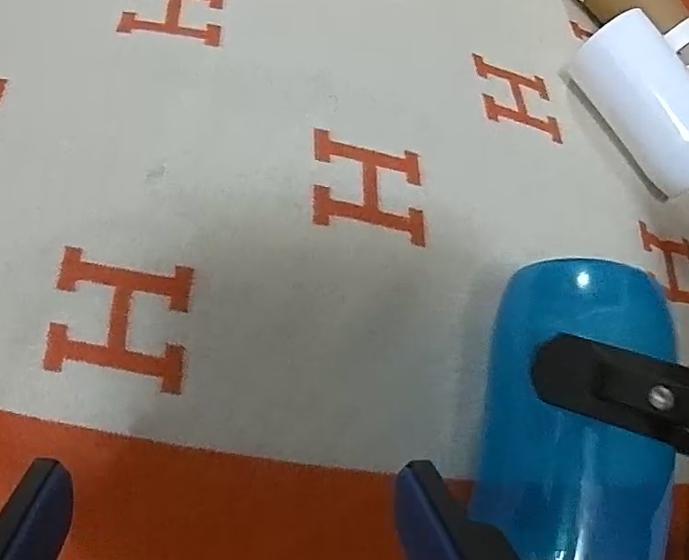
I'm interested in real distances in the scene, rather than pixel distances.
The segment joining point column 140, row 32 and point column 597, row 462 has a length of 244 millimetres.
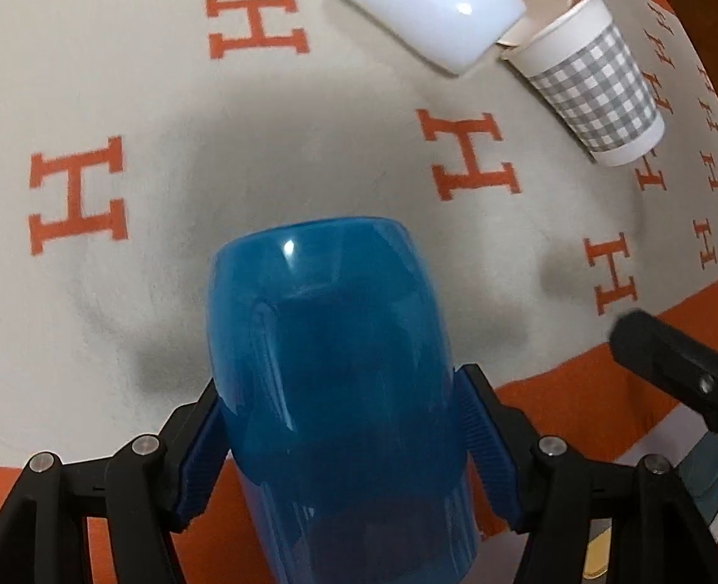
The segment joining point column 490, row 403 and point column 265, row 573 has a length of 123 millimetres.
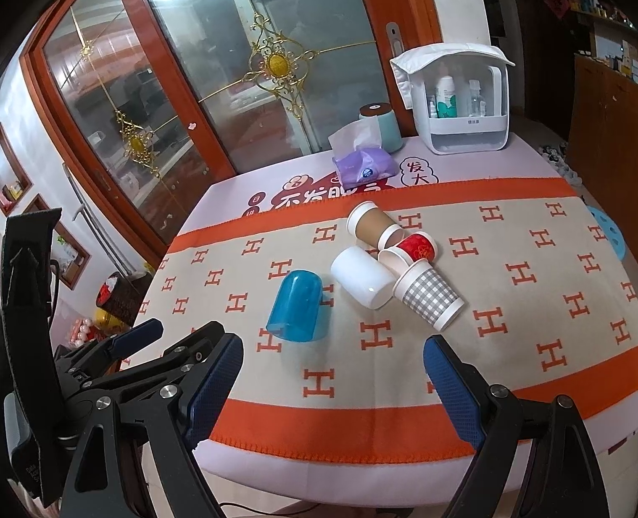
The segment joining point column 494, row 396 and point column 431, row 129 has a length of 671 millimetres.
